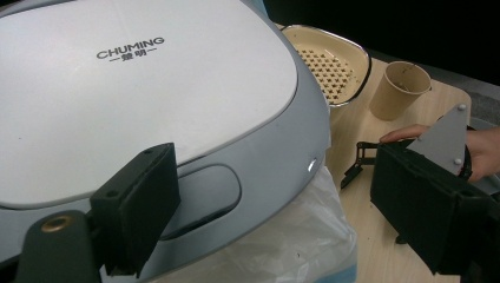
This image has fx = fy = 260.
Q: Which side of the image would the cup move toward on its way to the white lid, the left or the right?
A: Left
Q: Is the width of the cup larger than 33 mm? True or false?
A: True
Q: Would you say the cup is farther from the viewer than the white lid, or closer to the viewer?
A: Farther
